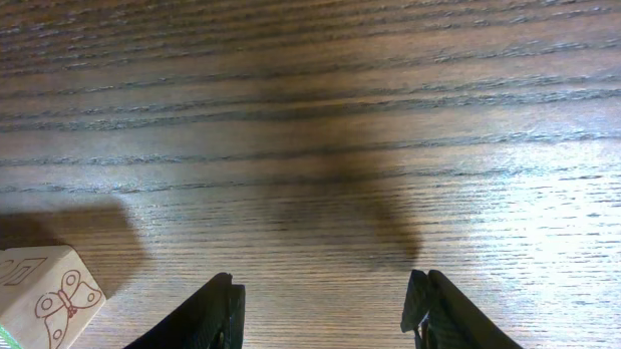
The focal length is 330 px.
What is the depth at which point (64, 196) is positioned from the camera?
10.7 cm

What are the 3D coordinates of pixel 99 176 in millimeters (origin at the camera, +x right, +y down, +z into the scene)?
(-67, 0, 102)

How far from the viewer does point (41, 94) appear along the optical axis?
0.300 feet

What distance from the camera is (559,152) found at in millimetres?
83

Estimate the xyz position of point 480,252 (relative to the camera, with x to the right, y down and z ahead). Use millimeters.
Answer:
(52, 24, 100)

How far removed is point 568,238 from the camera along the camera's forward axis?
9.4cm

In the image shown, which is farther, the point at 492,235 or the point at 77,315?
the point at 77,315

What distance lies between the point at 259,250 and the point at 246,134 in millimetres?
41

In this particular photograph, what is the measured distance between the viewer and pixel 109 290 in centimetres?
12.8

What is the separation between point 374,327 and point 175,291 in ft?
0.252

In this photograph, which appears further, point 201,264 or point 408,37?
point 201,264

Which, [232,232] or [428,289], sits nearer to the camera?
[428,289]

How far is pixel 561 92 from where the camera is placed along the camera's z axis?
0.076 metres

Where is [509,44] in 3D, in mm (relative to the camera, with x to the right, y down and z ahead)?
(45, -29, 73)

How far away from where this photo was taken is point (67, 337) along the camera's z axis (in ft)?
0.365

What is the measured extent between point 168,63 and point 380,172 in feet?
0.209

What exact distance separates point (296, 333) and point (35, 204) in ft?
0.345

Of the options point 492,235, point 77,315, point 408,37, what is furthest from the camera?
point 77,315

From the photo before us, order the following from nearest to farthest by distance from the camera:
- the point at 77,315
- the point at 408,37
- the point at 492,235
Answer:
the point at 408,37
the point at 492,235
the point at 77,315

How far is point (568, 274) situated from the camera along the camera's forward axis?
0.328ft

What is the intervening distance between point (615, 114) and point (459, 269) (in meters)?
0.057

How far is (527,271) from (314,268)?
6.7 cm

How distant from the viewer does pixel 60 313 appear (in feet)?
0.364
